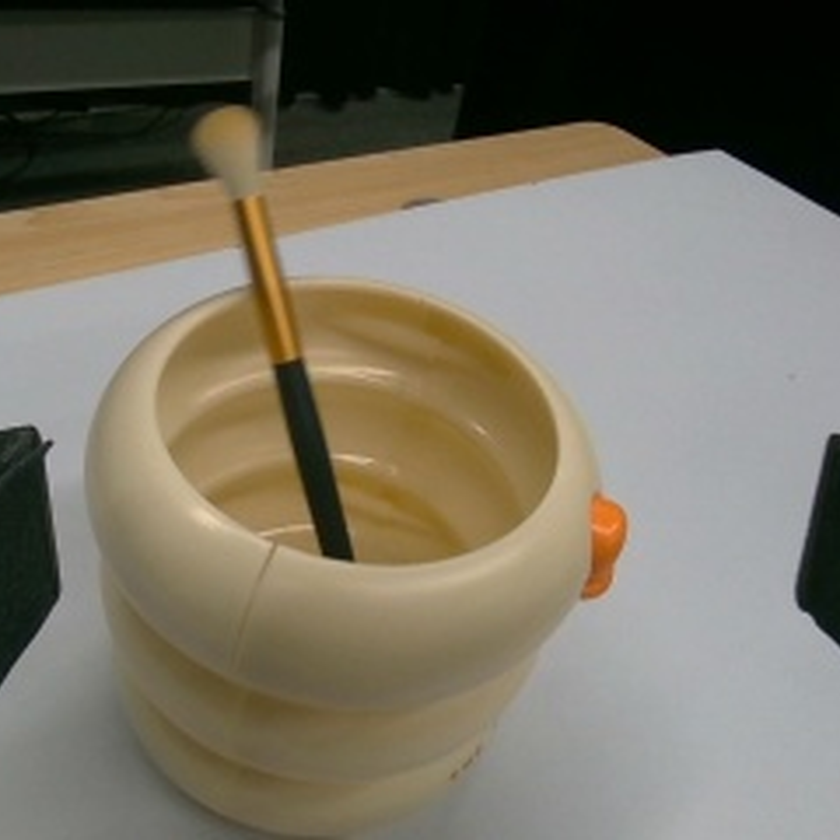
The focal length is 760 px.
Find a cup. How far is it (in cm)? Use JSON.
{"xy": [320, 673], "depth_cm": 12.3}
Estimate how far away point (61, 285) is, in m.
0.321
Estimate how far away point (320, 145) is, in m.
2.076
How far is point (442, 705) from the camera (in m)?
0.143
